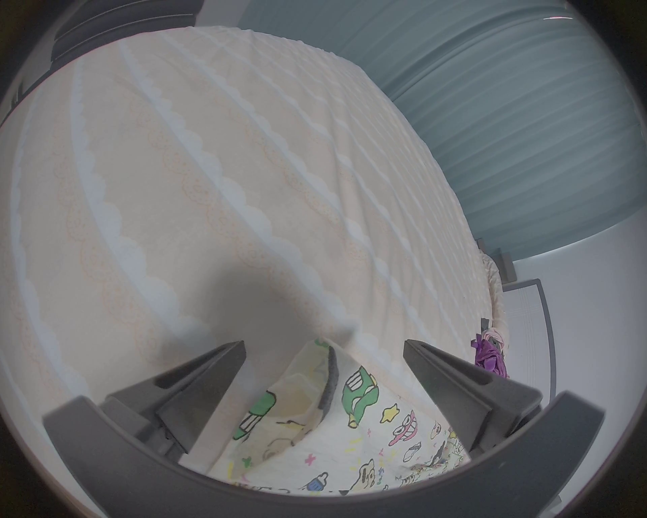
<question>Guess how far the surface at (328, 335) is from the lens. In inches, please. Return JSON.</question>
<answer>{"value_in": 4.9}</answer>
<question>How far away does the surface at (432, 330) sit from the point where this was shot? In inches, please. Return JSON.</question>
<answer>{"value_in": 9.0}</answer>
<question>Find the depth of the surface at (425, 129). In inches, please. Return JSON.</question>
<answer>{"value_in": 35.4}</answer>
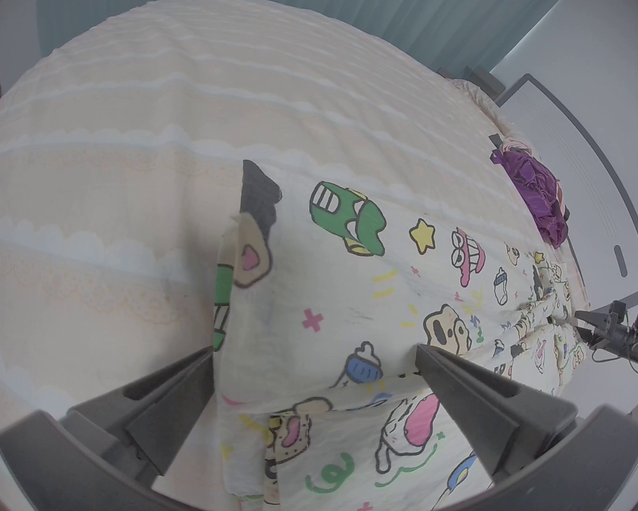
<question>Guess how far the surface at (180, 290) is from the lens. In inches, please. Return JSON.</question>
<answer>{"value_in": 3.0}</answer>
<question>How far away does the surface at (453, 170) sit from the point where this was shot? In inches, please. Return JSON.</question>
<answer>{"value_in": 8.6}</answer>
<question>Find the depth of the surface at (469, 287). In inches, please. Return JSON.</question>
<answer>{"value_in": 5.4}</answer>
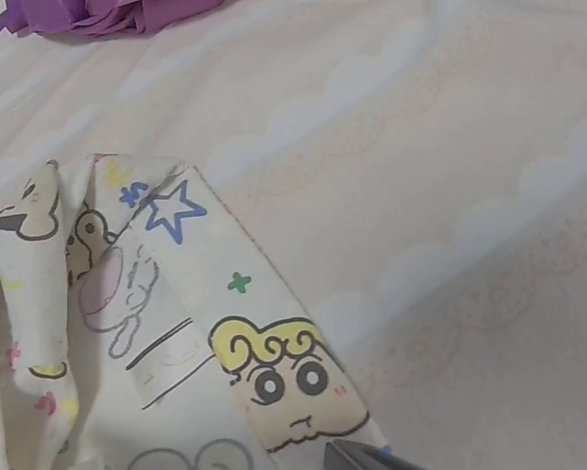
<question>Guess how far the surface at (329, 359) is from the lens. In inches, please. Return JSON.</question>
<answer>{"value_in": 4.5}</answer>
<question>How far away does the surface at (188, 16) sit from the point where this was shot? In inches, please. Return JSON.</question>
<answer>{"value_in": 7.9}</answer>
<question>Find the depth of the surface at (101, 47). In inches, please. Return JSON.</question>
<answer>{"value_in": 8.1}</answer>
